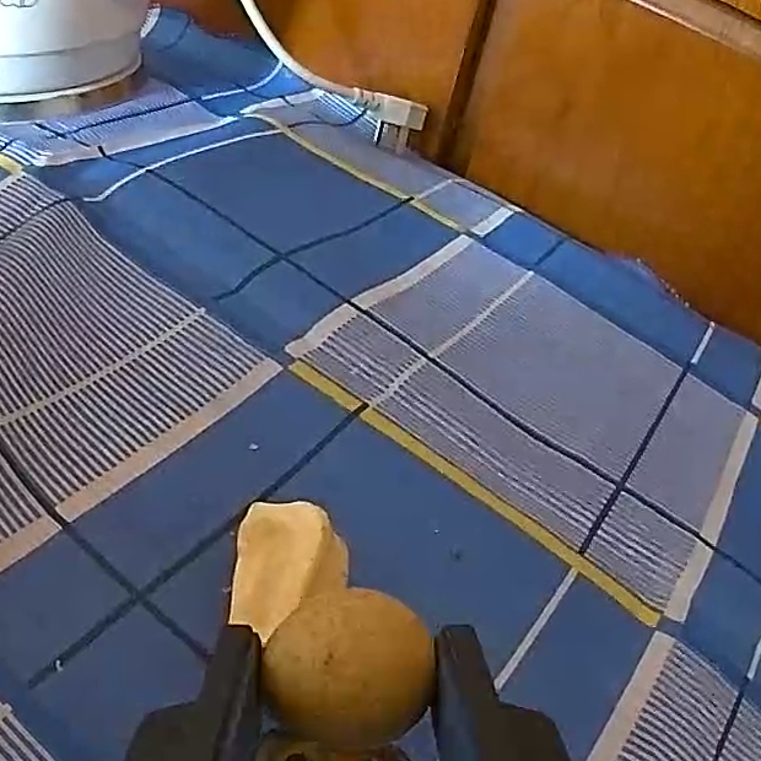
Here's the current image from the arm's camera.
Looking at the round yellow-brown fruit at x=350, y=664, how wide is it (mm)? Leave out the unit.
26
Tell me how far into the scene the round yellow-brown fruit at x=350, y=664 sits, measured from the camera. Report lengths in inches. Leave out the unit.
4.2
